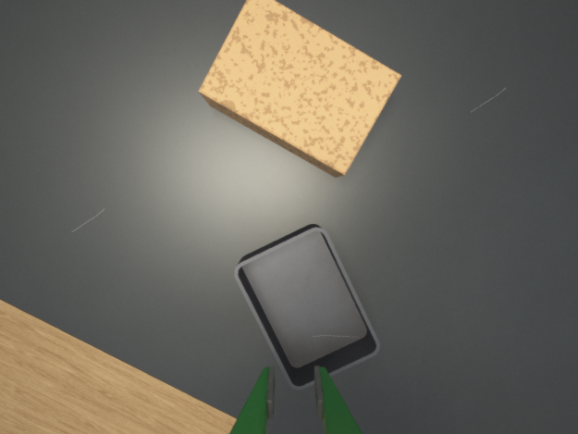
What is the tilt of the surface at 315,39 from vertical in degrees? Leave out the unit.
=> 90
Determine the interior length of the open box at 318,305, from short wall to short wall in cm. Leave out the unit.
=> 6.5
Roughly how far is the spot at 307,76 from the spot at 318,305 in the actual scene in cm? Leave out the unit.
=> 11.2
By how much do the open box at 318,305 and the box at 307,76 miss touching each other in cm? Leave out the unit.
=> 2.6
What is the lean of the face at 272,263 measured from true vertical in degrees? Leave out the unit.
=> 90
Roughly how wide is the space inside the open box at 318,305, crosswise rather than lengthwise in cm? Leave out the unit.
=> 4.5
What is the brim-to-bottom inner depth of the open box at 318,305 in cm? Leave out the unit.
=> 1.8
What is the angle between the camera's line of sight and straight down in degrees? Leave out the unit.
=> 4
